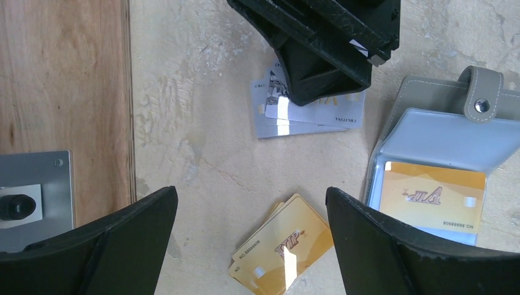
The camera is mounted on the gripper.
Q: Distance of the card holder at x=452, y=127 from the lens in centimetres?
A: Approximately 19.6 centimetres.
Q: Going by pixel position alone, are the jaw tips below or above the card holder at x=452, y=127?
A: Below.
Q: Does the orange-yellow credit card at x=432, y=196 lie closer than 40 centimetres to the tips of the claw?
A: Yes.
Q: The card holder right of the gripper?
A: Yes.
